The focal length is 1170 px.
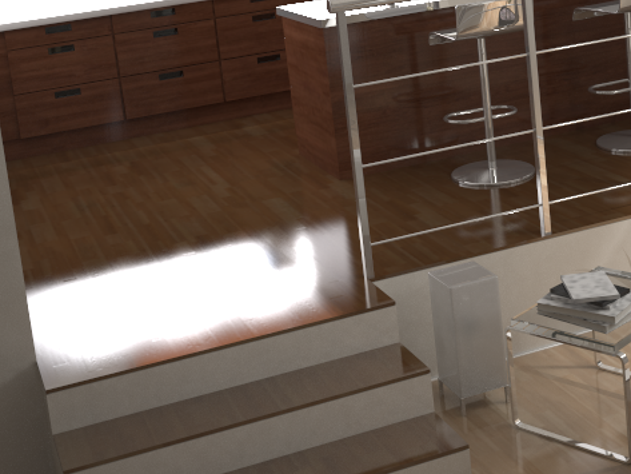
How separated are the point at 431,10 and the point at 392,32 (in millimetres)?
228

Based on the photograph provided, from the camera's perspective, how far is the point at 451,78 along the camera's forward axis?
5710 millimetres

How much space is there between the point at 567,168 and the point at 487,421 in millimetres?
1596

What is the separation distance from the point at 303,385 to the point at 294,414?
0.15 m

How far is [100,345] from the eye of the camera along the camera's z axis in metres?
4.12

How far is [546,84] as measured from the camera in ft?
19.4

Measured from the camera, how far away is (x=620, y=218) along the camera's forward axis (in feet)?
15.4

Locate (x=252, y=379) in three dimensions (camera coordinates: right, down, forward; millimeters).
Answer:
(-209, 466, 4062)

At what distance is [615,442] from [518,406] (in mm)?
414

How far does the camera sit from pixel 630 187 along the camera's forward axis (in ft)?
16.6

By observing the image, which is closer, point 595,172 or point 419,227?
point 419,227

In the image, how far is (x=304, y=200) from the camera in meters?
5.41

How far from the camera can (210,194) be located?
5.69 metres

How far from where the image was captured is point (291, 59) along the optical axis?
5989 millimetres

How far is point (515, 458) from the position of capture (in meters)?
4.00

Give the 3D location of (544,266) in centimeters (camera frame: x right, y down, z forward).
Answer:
(90, 11, 464)

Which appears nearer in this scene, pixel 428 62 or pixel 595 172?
pixel 595 172

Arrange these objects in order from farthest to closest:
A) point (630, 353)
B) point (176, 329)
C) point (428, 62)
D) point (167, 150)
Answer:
point (167, 150), point (428, 62), point (630, 353), point (176, 329)

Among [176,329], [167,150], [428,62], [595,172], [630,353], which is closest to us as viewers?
[176,329]

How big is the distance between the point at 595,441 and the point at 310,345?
100 centimetres

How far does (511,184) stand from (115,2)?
9.65 feet

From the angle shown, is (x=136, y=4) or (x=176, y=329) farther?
(x=136, y=4)

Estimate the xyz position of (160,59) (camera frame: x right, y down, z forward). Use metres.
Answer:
(-0.92, -1.05, 6.91)
